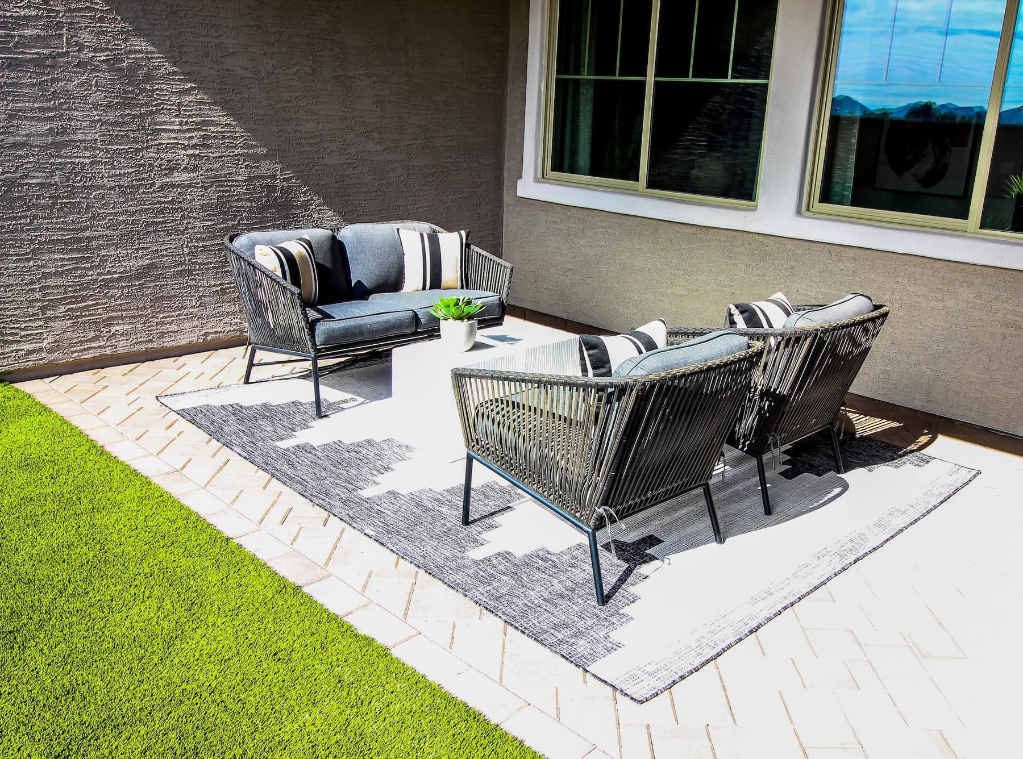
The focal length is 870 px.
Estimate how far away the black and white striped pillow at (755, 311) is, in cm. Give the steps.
Edges: (726, 311), (794, 311)
Actual size ~ 33.7 cm
Apparent size = 794 - 726 = 68 px
Distance = focal length * actual size / apparent size = 870 * 33.7 / 68 = 431.2 cm
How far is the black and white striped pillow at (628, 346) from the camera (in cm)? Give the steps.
Edges: (579, 358), (667, 340)
Actual size ~ 37.3 cm
Apparent size = sqrt((667 - 579)**2 + (358 - 340)**2) = 90 px
Distance = focal length * actual size / apparent size = 870 * 37.3 / 90 = 360.6 cm
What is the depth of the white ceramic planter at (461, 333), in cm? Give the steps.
Edges: (440, 330), (477, 330)
Actual size ~ 21.2 cm
Apparent size = 477 - 440 = 37 px
Distance = focal length * actual size / apparent size = 870 * 21.2 / 37 = 498.5 cm
